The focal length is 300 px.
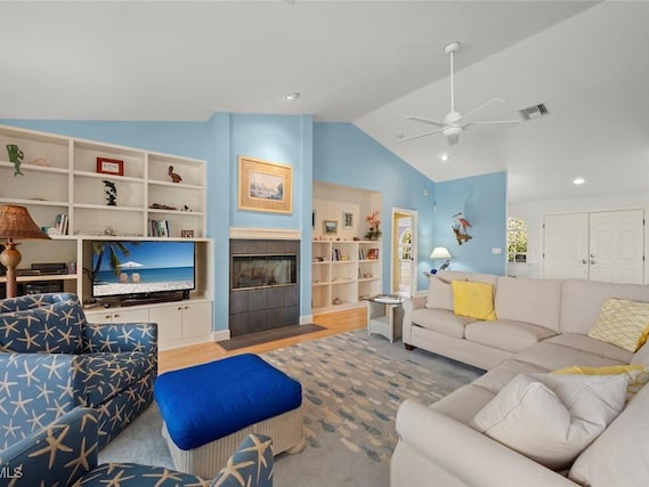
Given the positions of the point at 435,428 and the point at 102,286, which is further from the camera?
the point at 102,286

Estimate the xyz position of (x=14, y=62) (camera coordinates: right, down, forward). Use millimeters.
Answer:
(-2426, -1415, 2206)

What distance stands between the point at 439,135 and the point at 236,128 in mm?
3698

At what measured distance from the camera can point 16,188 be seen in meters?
2.88

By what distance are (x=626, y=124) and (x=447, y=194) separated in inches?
125

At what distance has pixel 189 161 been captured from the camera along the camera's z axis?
3840 millimetres

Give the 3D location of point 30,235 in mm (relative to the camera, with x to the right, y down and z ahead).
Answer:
(-2069, -56, 1989)

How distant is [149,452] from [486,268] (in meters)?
6.66

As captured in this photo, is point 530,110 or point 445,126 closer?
point 445,126

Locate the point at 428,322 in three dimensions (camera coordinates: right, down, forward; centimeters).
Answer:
(108, 83, 322)

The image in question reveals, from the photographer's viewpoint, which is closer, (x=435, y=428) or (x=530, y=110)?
(x=435, y=428)

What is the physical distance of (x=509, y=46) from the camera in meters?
3.48

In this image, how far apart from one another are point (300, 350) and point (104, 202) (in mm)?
2883

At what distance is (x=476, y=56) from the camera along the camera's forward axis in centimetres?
358

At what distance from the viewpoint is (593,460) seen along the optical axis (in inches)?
35.1

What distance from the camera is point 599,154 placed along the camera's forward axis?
5.30 m

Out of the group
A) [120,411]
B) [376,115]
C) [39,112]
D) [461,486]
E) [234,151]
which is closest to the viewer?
[461,486]

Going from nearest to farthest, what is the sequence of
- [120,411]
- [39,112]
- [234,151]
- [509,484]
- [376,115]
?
1. [509,484]
2. [120,411]
3. [39,112]
4. [234,151]
5. [376,115]

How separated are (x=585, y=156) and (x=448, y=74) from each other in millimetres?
3316

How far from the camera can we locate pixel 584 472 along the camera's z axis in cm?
89

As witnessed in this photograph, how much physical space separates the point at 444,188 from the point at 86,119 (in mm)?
6932

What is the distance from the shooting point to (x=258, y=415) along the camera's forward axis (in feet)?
5.12

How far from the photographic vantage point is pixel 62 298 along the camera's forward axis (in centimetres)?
213
